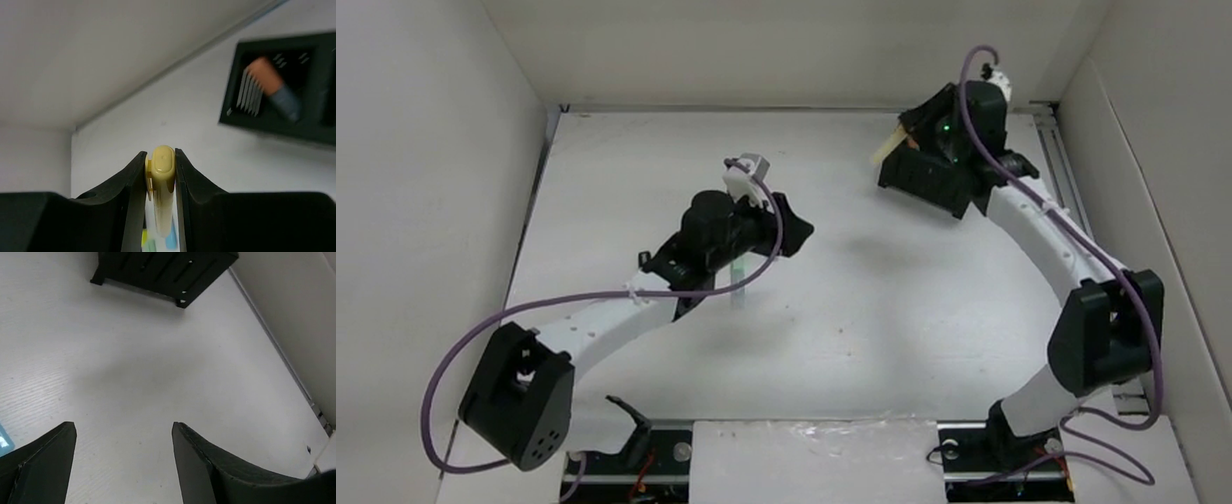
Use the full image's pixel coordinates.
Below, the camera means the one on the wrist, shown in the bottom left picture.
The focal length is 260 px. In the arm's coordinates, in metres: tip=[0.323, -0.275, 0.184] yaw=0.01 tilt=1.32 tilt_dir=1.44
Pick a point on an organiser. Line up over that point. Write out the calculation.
Organiser: pixel (164, 260)
Where the gripper would land: (59, 465)
Offset right in the picture ≈ 0.102 m
Offset up in the picture ≈ 0.283 m
Picture right, in the arm's axes = (cos(yaw), sin(yaw)) = (cos(0.01), sin(0.01)) = (1.000, 0.010)
Picture up, in the arm's axes = (-sin(yaw), cos(yaw)) = (-0.010, 1.000)
Move = offset right × picture right + offset up × picture up = 0.102 × (1.000, 0.010) + 0.283 × (-0.010, 1.000) = (0.099, 0.284) m
Target = tip + move = (0.323, -0.275) + (0.099, 0.284) = (0.422, 0.009) m
Length of the move = √(0.099² + 0.284²) = 0.301 m
Already lined up (within 0.02 m)? 0.301 ≥ 0.02, so no
